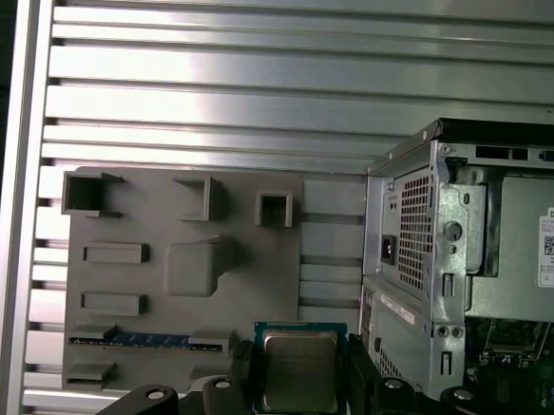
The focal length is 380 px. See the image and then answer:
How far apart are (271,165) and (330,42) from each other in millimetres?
134

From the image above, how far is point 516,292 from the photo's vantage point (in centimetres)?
19.6

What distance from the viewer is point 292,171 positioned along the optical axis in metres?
0.360

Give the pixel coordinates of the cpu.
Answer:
(299, 369)

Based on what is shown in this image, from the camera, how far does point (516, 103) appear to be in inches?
14.12

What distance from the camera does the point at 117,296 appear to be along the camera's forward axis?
342mm

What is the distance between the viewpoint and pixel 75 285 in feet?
1.155

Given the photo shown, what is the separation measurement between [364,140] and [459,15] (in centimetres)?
15.5

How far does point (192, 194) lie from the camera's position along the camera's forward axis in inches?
13.94

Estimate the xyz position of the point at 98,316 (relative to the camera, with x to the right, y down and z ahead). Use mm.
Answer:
(-167, 102, 350)

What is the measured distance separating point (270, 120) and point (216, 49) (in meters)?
0.088

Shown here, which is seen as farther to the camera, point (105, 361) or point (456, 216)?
point (105, 361)

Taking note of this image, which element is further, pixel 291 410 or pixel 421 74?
pixel 421 74

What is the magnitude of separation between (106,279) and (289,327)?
10.29 inches

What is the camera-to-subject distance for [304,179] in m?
0.359

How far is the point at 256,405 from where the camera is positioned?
0.146 metres

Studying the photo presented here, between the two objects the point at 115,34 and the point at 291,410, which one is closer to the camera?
the point at 291,410

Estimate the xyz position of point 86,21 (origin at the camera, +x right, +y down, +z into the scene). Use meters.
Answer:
(-0.189, -0.186, 0.371)
